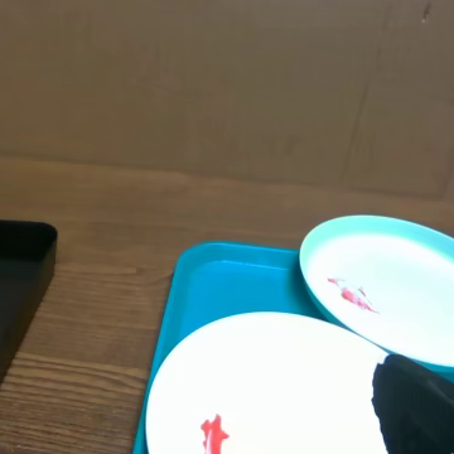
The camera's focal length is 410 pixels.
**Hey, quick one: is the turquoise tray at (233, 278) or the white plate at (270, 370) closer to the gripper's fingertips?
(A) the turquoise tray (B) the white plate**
B

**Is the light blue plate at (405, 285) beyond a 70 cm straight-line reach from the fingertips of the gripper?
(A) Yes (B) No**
B

